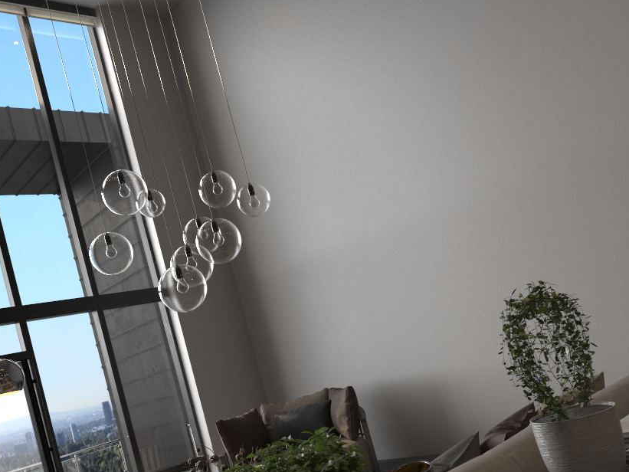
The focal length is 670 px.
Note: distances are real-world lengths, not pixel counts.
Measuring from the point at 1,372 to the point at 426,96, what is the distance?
4.31m

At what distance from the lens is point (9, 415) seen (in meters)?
6.55

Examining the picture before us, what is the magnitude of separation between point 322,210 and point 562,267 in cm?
270

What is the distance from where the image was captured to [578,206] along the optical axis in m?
5.39

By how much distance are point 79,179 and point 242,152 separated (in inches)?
75.1

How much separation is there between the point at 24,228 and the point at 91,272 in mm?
819

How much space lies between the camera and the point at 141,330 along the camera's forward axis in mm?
7616

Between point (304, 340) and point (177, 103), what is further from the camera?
point (177, 103)

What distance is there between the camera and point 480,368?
6.03 meters

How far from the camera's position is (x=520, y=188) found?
5.71m

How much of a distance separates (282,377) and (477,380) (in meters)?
2.68

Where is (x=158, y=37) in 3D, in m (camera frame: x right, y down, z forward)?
(-1.98, -2.48, 8.88)

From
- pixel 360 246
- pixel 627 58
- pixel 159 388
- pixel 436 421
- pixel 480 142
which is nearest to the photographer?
pixel 627 58

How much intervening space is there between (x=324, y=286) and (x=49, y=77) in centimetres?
397

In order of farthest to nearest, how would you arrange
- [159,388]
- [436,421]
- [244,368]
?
[244,368], [159,388], [436,421]

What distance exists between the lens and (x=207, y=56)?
8.51 meters

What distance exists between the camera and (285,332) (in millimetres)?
7841

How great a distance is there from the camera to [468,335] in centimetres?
611

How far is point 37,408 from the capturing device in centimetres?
651

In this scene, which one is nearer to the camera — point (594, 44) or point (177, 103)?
point (594, 44)

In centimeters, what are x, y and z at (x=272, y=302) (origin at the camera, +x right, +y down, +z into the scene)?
(-50, 79, 797)

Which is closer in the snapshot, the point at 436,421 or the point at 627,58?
the point at 627,58

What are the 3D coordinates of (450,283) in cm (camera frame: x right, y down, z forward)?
(125, 44, 622)
